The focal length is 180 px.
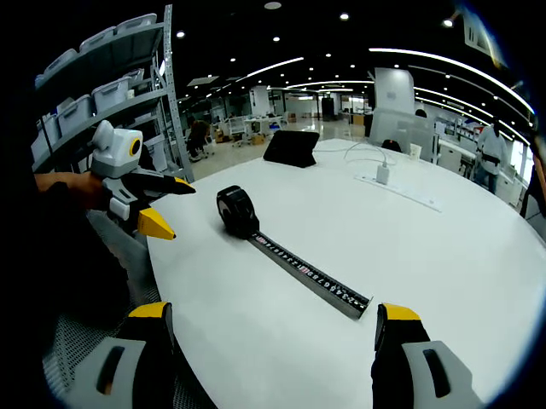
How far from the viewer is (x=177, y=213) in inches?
17.57

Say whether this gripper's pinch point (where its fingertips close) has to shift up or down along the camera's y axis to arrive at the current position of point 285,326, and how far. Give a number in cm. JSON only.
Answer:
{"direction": "down", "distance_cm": 7.0}

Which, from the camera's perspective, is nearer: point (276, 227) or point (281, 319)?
point (281, 319)

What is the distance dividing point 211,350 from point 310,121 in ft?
18.024

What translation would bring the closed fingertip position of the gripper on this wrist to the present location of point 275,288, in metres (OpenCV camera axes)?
(-0.003, 0.038, 0.110)

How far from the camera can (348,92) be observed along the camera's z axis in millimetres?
4385

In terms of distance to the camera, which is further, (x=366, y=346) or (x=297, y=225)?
(x=297, y=225)

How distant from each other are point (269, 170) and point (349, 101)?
5.613 meters

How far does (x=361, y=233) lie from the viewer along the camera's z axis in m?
0.307

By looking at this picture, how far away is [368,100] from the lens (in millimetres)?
4126

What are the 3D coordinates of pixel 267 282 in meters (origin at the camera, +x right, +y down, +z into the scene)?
(-0.011, 0.094, 0.245)

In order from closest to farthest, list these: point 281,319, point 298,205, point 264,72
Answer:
point 281,319
point 298,205
point 264,72

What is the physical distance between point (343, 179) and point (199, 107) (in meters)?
5.943

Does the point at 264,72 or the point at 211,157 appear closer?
the point at 211,157

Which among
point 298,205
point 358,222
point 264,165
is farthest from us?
point 264,165

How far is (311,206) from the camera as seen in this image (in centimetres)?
39.6

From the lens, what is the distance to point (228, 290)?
238 millimetres

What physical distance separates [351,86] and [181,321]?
6.348 metres

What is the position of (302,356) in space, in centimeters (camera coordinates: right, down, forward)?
(3.0, 15.4, 15.3)

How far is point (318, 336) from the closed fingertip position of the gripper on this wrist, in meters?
0.101

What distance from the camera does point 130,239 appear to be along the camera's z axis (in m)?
0.301

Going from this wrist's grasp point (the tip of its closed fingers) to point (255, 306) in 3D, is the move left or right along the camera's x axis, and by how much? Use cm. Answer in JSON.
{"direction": "left", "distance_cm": 3.0}

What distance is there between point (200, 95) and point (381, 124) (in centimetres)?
577.6

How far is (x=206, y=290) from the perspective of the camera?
0.239 metres

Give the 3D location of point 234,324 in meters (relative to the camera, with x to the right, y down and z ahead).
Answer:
(-0.051, 0.135, 0.193)

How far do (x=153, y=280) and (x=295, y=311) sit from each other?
28.1 centimetres

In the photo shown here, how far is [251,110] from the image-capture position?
492.4 centimetres
